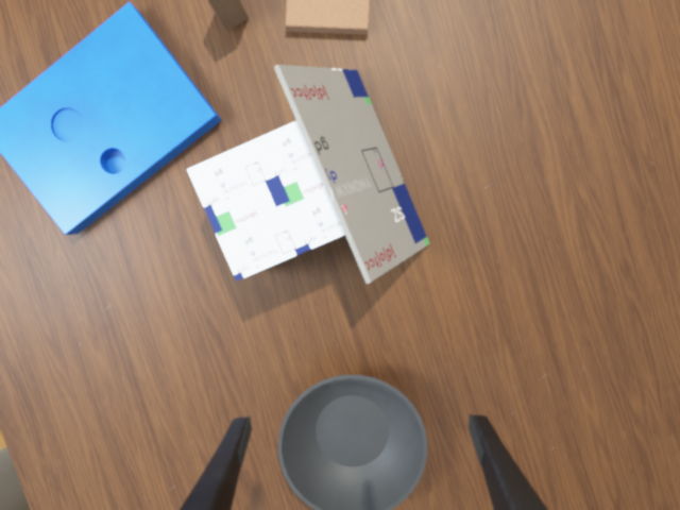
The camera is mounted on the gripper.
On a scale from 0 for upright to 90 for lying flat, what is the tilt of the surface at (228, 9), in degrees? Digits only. 0
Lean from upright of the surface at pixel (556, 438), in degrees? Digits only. 90
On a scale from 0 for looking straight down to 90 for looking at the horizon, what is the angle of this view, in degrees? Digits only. 4
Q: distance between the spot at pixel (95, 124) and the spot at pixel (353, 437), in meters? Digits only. 0.34
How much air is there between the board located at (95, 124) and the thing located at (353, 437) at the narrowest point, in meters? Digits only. 0.22
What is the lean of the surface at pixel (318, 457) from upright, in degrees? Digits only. 56
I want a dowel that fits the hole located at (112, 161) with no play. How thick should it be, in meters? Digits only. 0.02
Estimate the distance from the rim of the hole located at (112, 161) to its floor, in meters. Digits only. 0.01
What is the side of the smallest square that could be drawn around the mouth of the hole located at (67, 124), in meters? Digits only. 0.03
